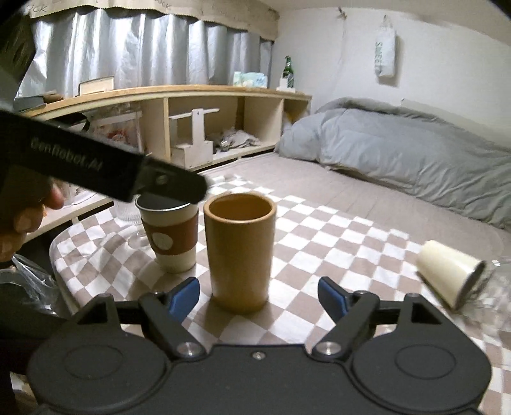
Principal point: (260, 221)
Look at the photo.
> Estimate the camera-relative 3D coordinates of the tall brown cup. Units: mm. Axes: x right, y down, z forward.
(-29, 34, 222)
